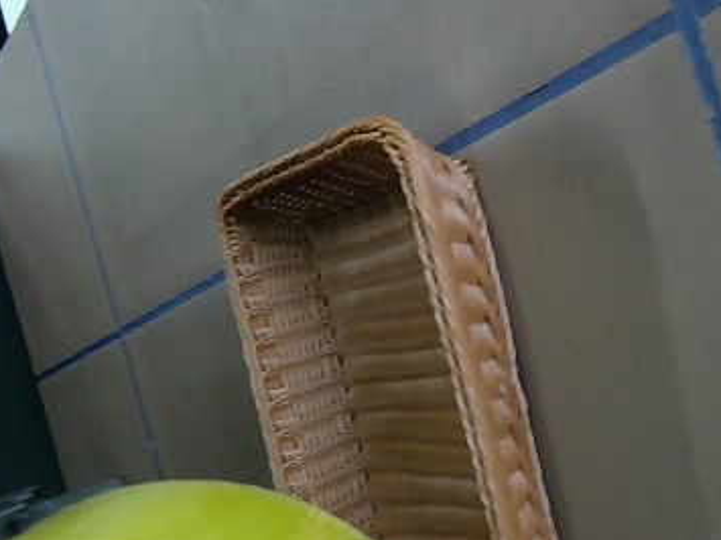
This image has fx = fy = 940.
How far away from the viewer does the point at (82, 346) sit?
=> Roughly 1208 millimeters
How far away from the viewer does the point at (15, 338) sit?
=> Roughly 1420 millimeters
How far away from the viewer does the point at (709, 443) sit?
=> Roughly 451 millimeters
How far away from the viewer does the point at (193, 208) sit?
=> Roughly 866 millimeters
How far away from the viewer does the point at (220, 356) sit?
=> Roughly 880 millimeters
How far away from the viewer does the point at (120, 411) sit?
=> Roughly 1130 millimeters
